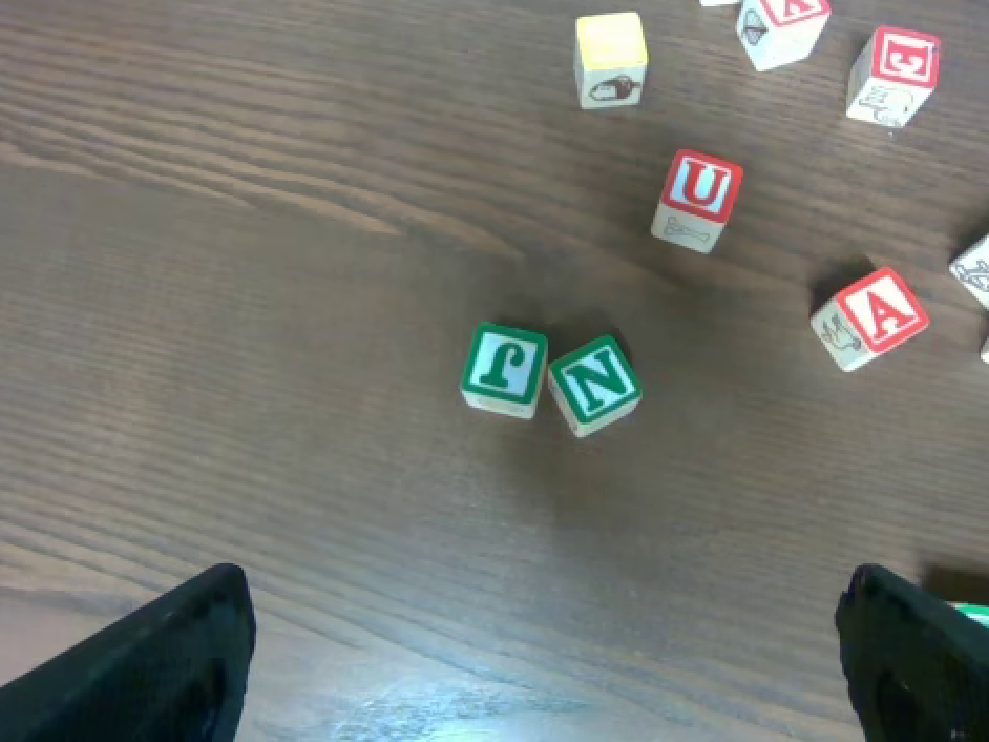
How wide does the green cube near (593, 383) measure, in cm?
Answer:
3.2 centimeters
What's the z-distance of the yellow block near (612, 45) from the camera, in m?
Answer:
0.316 meters
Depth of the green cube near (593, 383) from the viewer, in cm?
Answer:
27.3 centimeters
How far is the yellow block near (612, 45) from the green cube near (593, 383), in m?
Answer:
0.162 meters
